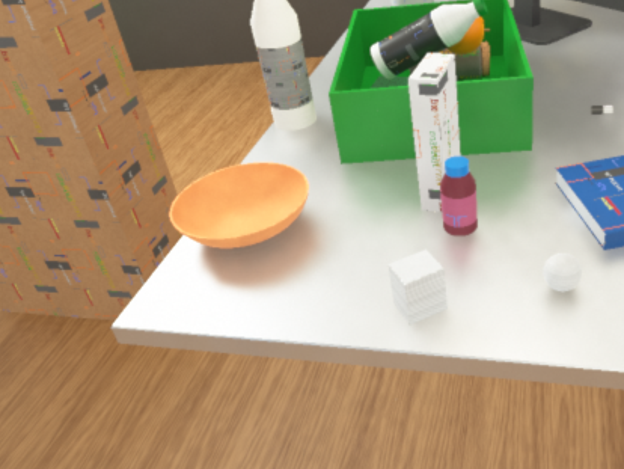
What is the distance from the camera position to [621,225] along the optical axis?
73.7 centimetres

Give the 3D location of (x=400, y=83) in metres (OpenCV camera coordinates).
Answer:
(0.161, -0.276, 1.163)

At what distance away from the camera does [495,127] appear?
94.6cm

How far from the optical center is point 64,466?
1.689 m

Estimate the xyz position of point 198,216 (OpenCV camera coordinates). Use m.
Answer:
(-0.157, -0.027, 0.944)

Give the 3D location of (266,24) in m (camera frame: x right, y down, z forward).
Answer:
(-0.072, -0.336, 1.048)

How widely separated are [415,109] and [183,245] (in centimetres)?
36.9

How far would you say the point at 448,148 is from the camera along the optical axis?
0.837m

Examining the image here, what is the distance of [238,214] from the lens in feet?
3.117

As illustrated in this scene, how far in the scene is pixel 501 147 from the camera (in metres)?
0.964

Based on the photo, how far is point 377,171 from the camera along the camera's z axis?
0.989 m

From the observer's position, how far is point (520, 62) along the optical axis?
0.973 metres

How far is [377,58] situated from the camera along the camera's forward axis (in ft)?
3.612
